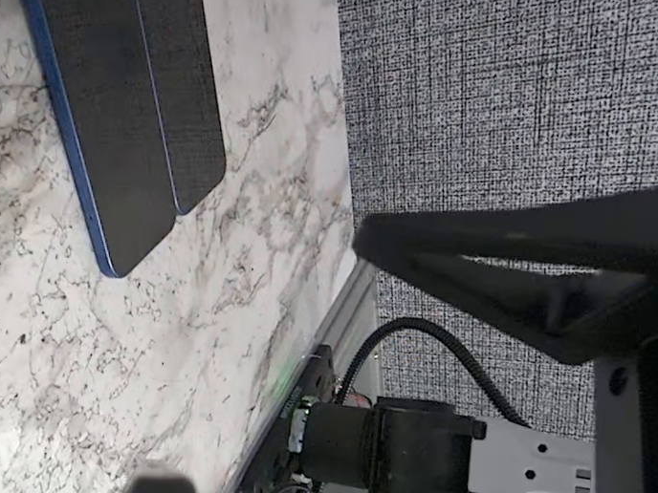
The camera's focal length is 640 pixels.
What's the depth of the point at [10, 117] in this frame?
Around 9.5 in.
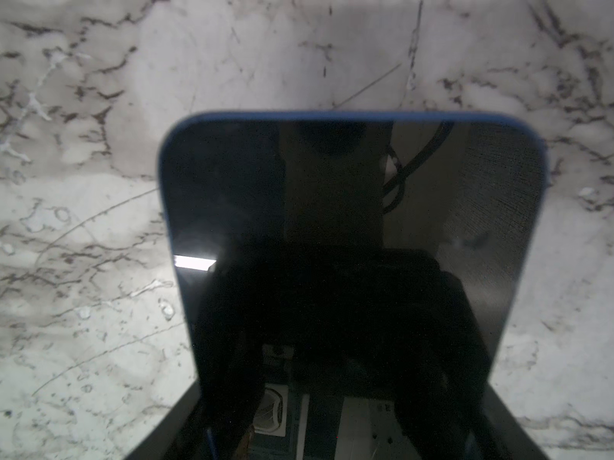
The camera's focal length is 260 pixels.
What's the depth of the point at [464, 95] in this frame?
Around 3.1 in.
